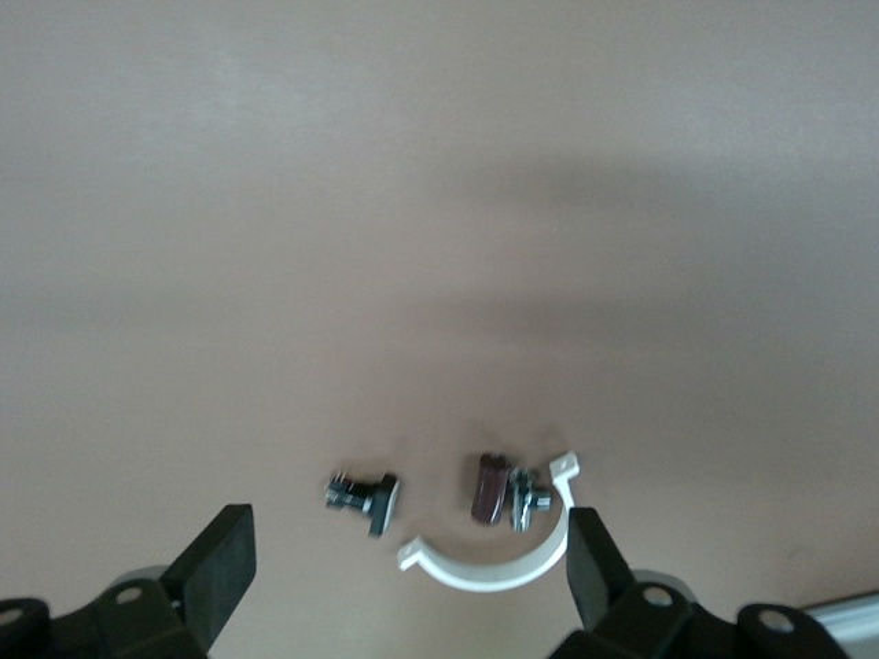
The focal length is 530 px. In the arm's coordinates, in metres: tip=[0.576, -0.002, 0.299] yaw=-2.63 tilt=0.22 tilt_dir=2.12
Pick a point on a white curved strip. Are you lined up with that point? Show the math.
White curved strip: pixel (508, 575)
Where the gripper would land: (427, 303)
Gap right in the image ≈ 0.073 m
Gap up in the image ≈ -0.280 m
Image right, in the arm's axes = (cos(yaw), sin(yaw)) = (cos(-2.63), sin(-2.63)) = (-0.872, -0.490)
Image up, in the arm's axes = (-sin(yaw), cos(yaw)) = (0.490, -0.872)
Move = gap right × image right + gap up × image up = 0.073 × (-0.872, -0.490) + (-0.280) × (0.490, -0.872) = (-0.201, 0.208) m
New position = tip + move = (0.576, -0.002) + (-0.201, 0.208) = (0.375, 0.206) m
Distance to move = √((-0.201)² + 0.208²) = 0.289 m
Lined up (within 0.02 m)? 0.289 ≥ 0.02, so no
